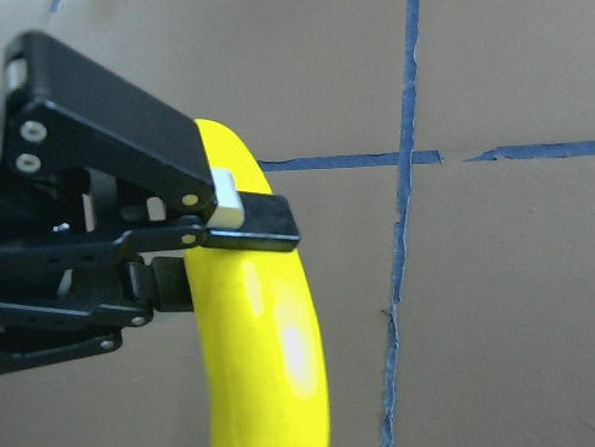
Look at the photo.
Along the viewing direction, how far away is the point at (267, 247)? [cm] The camera is 18.6 cm from the point at (267, 247).
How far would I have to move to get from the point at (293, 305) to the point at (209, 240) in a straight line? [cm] Around 3.4 cm, point to point.
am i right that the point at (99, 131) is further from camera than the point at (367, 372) No.
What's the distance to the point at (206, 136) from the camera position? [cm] Approximately 20.4 cm.
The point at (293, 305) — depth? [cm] The camera is 18.3 cm from the point at (293, 305).
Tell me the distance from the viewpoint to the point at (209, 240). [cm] 17.7 cm or so.
